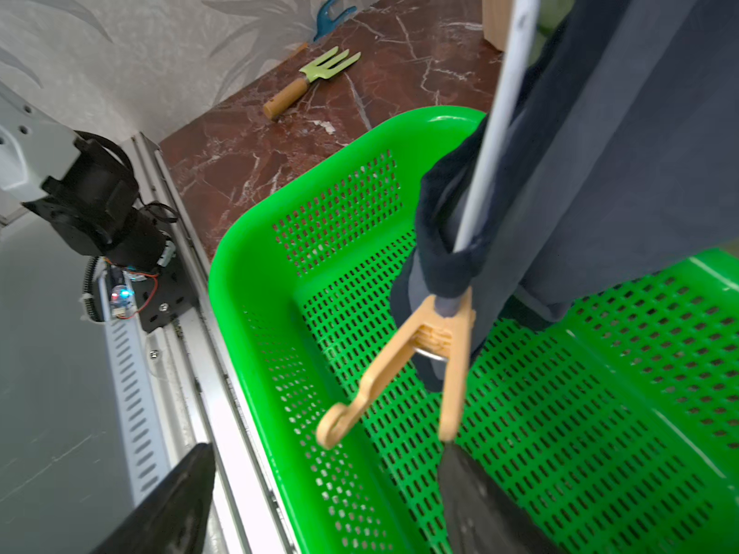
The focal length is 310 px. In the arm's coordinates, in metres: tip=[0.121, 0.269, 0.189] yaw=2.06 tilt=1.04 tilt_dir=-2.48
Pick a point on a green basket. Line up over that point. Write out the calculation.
Green basket: pixel (619, 425)
Spot straight below the gripper: (327, 457)
Gap right in the picture ≈ 0.164 m
Gap up in the picture ≈ 0.028 m
Picture right, in the arm's axes = (cos(yaw), sin(yaw)) = (cos(2.06), sin(2.06)) = (-0.470, 0.883)
Picture up, in the arm's axes = (-sin(yaw), cos(yaw)) = (-0.883, -0.470)
Move = gap right × picture right + gap up × picture up = 0.164 × (-0.470, 0.883) + 0.028 × (-0.883, -0.470) = (-0.102, 0.132) m
Goal = tip + move = (0.121, 0.269) + (-0.102, 0.132) = (0.019, 0.401) m
Length of the move = √((-0.102)² + 0.132²) = 0.167 m
Lined up to begin with (within 0.02 m)? 0.167 ≥ 0.02, so no
